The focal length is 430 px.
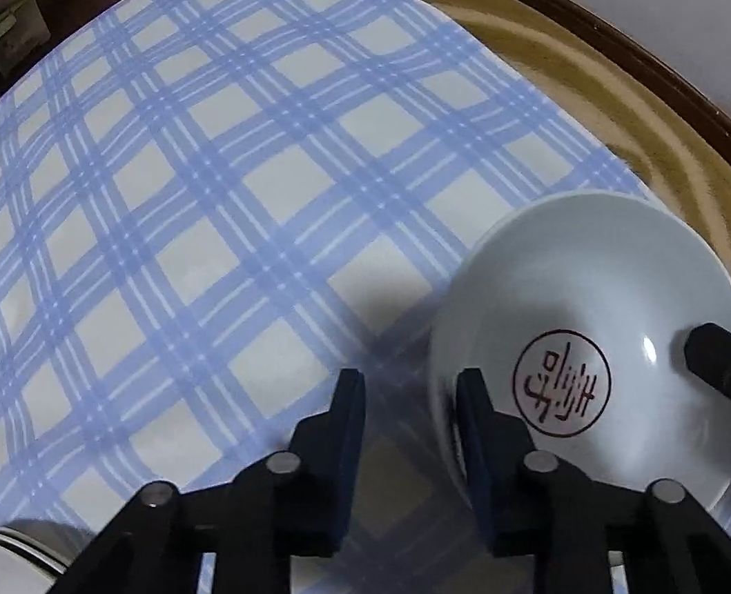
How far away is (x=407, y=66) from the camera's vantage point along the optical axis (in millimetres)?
199

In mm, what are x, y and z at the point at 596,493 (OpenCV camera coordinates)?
(42, 38, 65)

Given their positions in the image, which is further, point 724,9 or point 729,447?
point 724,9

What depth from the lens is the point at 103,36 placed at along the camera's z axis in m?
0.221

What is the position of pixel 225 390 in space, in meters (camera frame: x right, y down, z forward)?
(-0.052, 0.035, 0.149)

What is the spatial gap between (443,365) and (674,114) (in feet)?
0.804

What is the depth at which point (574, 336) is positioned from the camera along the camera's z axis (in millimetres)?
146

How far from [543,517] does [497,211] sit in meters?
0.131

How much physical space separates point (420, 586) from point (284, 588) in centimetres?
9.8

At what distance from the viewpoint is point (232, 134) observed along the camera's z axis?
0.181 meters

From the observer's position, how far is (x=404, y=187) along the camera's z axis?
0.171 m

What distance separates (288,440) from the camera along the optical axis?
0.468 ft

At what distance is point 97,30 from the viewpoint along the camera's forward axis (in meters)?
0.225

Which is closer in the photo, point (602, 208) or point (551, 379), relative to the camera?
point (602, 208)

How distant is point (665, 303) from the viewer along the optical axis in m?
0.130

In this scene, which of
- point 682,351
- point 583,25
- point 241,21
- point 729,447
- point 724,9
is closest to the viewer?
point 729,447

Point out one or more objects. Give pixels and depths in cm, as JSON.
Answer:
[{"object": "blue checked cloth", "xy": [176, 169], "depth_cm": 17.8}, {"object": "white bowl", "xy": [590, 293], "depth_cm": 14.2}]

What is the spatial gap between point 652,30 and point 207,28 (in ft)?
2.982
